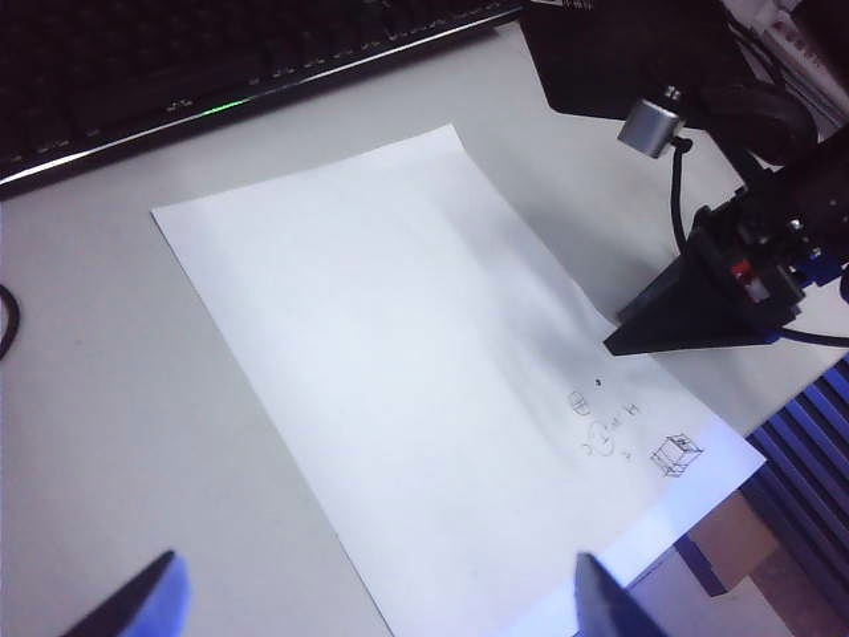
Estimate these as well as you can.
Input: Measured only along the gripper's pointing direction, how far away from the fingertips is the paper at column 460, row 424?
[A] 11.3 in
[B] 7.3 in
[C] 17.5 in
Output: [B]
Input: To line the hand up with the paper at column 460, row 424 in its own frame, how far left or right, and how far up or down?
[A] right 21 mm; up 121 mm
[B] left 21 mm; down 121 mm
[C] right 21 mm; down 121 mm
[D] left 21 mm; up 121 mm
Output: [C]
